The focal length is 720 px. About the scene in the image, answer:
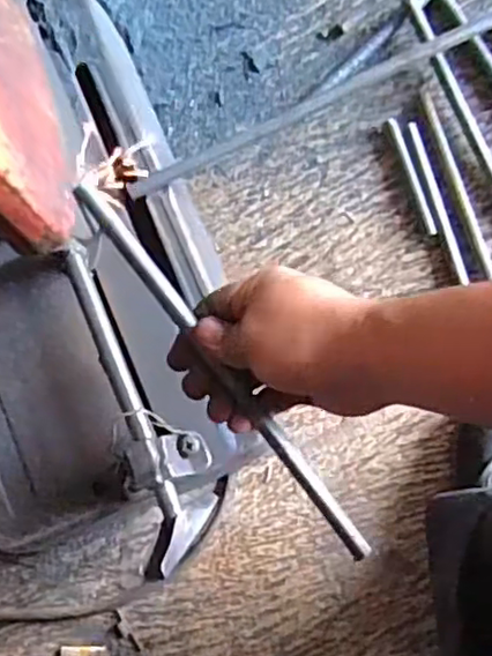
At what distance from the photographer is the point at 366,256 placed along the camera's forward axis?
64.4 cm

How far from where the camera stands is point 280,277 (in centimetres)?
37.6

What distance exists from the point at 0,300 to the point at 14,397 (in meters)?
0.082

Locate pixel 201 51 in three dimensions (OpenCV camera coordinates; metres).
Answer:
(-0.042, -0.258, 0.696)

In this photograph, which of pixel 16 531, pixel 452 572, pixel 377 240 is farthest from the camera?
pixel 377 240

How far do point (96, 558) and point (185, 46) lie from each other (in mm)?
478

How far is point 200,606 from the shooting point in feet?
2.002

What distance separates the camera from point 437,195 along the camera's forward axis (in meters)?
0.636

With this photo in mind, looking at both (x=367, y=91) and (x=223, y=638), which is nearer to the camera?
(x=223, y=638)

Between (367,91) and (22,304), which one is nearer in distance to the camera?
(22,304)

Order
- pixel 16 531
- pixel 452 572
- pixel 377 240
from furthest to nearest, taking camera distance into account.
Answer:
pixel 377 240 → pixel 16 531 → pixel 452 572

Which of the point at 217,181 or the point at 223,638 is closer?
the point at 223,638

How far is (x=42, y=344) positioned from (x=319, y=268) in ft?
0.817

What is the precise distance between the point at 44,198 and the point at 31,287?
334 mm

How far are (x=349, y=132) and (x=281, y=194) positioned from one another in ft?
0.271

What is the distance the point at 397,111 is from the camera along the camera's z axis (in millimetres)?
660

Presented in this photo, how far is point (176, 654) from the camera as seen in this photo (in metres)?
0.605

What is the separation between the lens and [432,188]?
63.5 cm

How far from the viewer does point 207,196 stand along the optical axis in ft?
2.196

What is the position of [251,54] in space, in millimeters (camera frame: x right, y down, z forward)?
(5, -252, 689)

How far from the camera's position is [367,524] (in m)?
0.605

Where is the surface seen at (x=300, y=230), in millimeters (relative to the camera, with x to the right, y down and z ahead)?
(49, -87, 658)

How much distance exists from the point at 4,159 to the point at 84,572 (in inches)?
18.19
